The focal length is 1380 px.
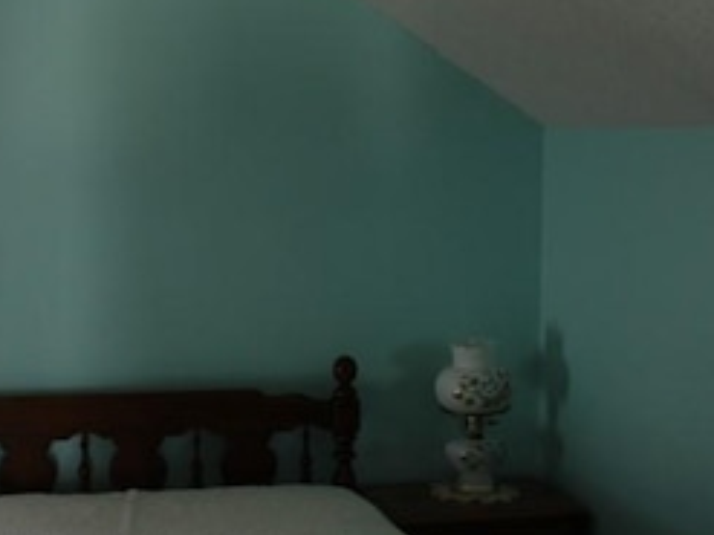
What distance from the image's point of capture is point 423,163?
12.8 ft

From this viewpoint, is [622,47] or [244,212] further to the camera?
[244,212]

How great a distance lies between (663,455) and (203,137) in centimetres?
147

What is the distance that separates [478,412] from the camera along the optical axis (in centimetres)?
370

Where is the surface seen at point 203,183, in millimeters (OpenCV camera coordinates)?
(-418, -229, 3762)

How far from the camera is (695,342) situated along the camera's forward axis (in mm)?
3144

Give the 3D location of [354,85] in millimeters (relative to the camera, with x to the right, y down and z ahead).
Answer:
(-8, -508, 3837)

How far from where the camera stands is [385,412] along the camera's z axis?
3952mm

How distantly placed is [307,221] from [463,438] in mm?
746

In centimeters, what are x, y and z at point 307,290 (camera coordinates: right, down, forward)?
(-14, 6, 386)

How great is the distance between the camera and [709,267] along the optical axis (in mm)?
3082

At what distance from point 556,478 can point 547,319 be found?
1.48 feet

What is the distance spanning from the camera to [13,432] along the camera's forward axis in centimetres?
364

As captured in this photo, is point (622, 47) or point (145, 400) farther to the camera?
point (145, 400)

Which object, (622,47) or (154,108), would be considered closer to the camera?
(622,47)

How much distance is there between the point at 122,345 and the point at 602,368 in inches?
50.7

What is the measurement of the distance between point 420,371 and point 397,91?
0.80 m

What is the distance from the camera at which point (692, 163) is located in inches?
124

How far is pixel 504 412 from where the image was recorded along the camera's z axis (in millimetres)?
3873

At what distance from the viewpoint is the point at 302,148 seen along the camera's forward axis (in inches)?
151

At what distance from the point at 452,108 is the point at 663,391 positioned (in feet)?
3.50
